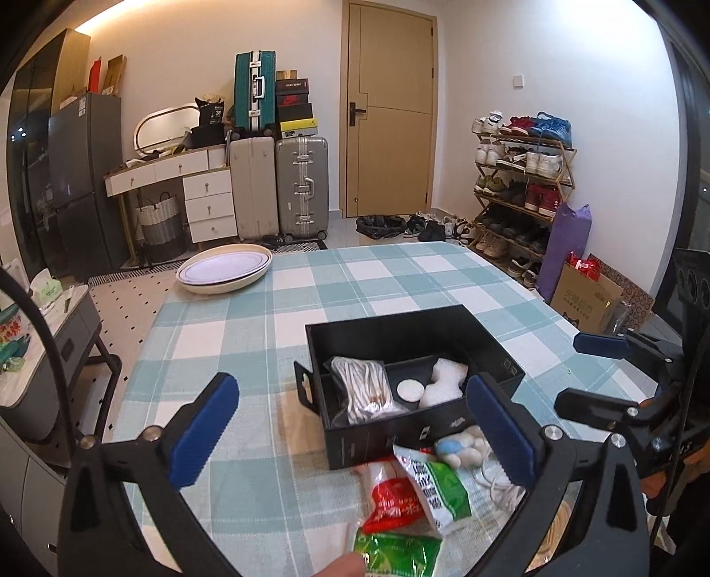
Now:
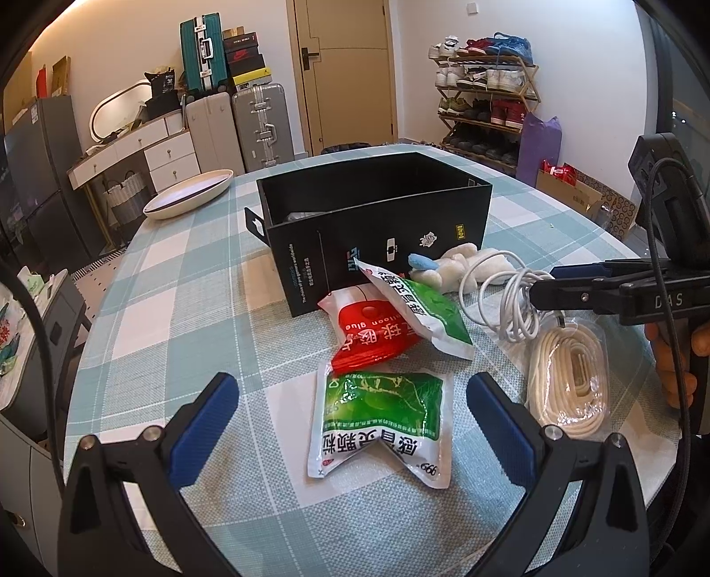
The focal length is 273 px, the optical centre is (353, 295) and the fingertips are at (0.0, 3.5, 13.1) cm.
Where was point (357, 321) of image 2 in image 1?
[387, 498]
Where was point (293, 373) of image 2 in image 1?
[328, 522]
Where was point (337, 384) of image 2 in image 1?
[365, 540]
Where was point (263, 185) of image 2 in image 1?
[311, 331]
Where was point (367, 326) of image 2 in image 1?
[395, 504]
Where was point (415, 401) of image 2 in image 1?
[420, 556]
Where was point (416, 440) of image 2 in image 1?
out of view
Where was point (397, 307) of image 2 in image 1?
[421, 500]
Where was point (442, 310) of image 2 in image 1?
[455, 497]
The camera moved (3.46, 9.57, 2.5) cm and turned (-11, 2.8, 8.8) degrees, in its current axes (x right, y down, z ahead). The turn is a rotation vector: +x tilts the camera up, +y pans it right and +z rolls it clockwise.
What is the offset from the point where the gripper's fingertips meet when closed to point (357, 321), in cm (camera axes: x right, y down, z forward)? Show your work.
Match in image 1: (387, 498)
Lens distortion: too large to triangulate
Depth ≈ 15.9 cm
Right of the camera = (x - centre x) · depth / focal length = (357 - 353) · 15.9 / 273 = 0.2 cm
Down from the camera = (y - centre y) · depth / focal length = (321 - 295) · 15.9 / 273 = 1.5 cm
Offset = (right, down, depth) - fingertips = (0.2, 1.5, 15.9) - (0.0, 3.5, 13.1) = (0.2, -2.0, 2.8) cm
Between the fingers? no
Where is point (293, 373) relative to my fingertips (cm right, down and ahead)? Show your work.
Match in image 1: (328, 522)
Lens distortion: too large to triangulate
Depth ≈ 16.3 cm
Right of the camera ≈ -3.8 cm
Down from the camera ≈ 4.9 cm
Offset = (right, down, depth) - fingertips = (-3.8, 4.9, 16.3) - (0.0, 3.5, 13.1) = (-3.8, 1.4, 3.2) cm
Between the fingers? no
